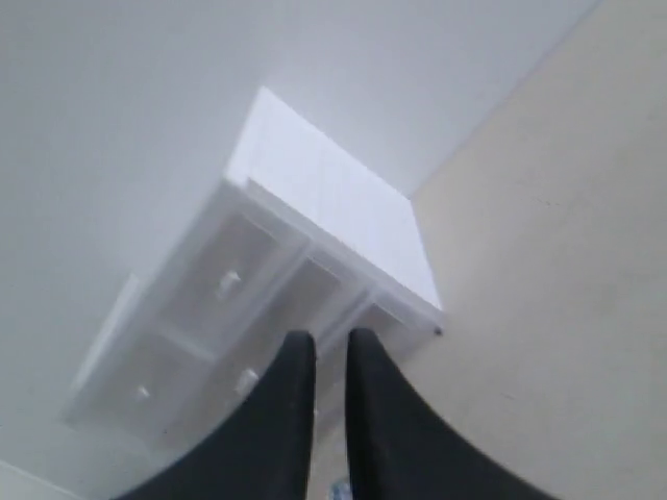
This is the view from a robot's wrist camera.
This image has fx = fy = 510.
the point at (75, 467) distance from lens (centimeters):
98.9
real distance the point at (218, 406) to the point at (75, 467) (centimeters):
63.3
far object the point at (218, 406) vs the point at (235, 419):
point at (218, 406)
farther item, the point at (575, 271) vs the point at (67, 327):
point at (67, 327)
